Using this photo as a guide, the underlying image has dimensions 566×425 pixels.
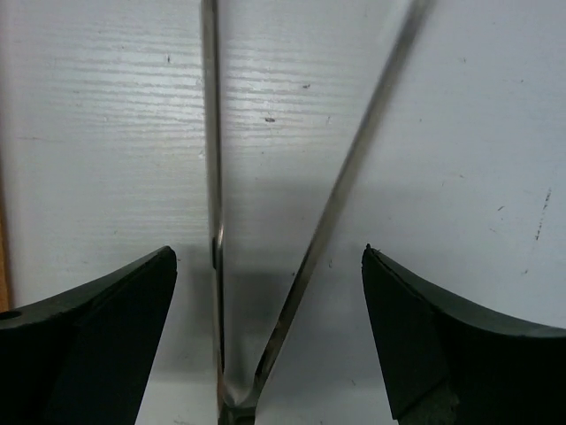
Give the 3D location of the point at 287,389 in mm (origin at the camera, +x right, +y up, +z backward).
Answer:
(2, -89, -180)

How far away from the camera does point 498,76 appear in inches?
6.26

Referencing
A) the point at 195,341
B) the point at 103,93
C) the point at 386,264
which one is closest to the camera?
the point at 386,264

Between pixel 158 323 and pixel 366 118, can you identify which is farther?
pixel 366 118

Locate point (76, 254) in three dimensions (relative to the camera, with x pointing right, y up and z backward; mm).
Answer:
(-98, -17, -163)

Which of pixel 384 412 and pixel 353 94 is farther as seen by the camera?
pixel 384 412

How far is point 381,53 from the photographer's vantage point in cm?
15.5

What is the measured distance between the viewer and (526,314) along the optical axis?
0.179m

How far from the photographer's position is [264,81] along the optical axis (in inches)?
6.07

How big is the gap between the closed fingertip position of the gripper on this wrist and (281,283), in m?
0.027

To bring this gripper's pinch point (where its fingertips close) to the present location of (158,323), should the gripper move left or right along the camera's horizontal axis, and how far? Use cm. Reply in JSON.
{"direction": "left", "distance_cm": 4.1}

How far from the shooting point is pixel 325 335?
17.6 centimetres

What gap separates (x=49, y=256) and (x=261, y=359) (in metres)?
0.114

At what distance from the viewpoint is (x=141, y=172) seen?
0.158 meters

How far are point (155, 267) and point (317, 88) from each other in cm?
10.3

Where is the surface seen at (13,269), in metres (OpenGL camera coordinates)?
(-0.126, -0.024, -0.160)

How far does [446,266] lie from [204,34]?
15.7 cm

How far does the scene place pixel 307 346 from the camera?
17.7 cm

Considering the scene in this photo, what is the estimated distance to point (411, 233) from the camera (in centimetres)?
16.9

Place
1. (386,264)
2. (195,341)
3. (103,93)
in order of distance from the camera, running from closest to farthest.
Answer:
(386,264) → (103,93) → (195,341)

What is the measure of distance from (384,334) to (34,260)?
0.159 meters

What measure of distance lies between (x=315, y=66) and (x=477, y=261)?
0.124m

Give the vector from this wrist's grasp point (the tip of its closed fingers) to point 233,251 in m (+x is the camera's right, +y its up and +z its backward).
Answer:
(-0.018, 0.001, -0.017)

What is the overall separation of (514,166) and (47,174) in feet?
0.720

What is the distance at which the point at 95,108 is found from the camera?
15.2 centimetres

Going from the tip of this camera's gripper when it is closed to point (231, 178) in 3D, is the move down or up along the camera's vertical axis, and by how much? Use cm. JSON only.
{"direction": "up", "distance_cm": 3.5}

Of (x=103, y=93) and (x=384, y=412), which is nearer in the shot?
(x=103, y=93)
